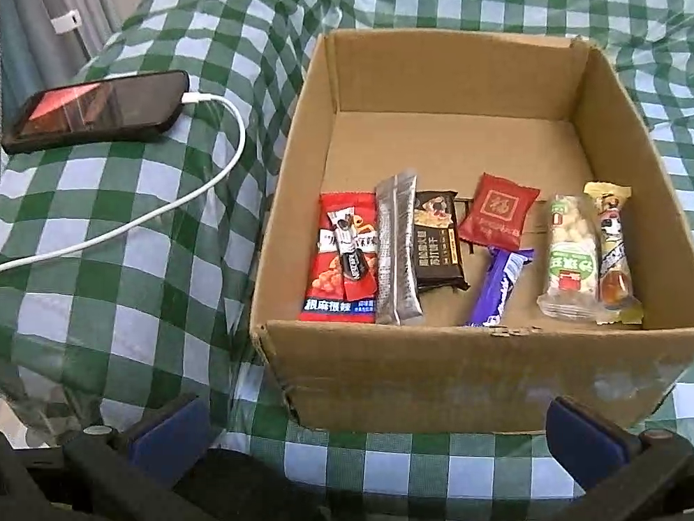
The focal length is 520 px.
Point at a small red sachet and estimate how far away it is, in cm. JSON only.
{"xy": [498, 213], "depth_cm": 43.6}
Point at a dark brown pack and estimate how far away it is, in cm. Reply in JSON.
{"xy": [438, 244], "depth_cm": 40.9}
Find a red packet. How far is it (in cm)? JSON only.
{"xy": [342, 262], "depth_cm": 40.3}
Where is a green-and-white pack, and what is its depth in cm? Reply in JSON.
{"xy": [571, 262], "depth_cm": 37.8}
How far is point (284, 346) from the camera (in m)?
0.284
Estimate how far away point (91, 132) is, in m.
0.332
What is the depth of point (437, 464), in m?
0.355
